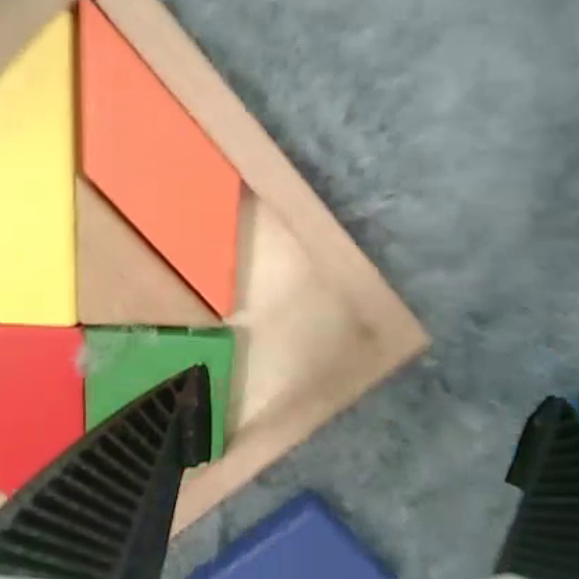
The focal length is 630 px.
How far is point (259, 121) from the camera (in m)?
0.158
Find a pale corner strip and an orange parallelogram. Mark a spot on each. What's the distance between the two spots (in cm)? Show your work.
Pale corner strip: at (287, 304), depth ~ 17.0 cm
Orange parallelogram: at (157, 166), depth ~ 15.3 cm
Offset across the image ~ 4.7 cm
Depth offset = 17.0 - 15.3 = 1.7 cm
Straight-line distance = sqrt(offset across the image**2 + depth offset**2) = sqrt(4.7**2 + 1.7**2) = 5.0 cm
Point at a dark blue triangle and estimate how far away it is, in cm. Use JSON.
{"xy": [292, 560], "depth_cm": 19.1}
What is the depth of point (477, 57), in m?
0.157
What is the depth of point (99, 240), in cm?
16.0
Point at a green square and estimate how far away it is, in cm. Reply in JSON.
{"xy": [148, 366], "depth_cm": 16.7}
